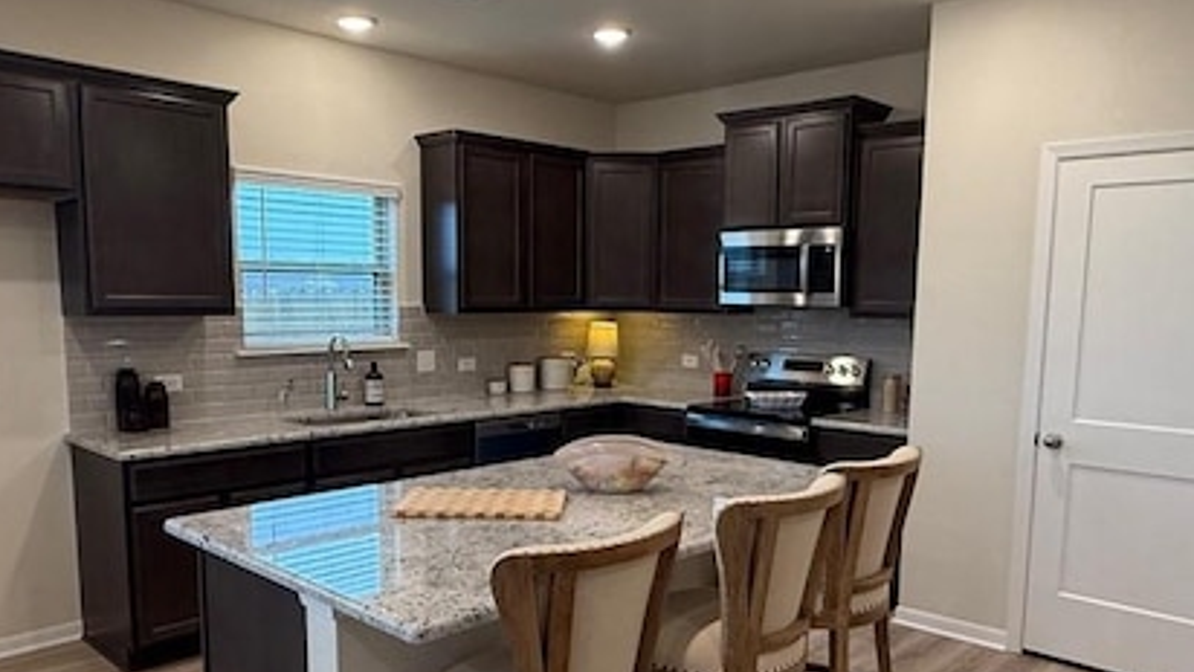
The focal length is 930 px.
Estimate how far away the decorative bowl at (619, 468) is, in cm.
270.3
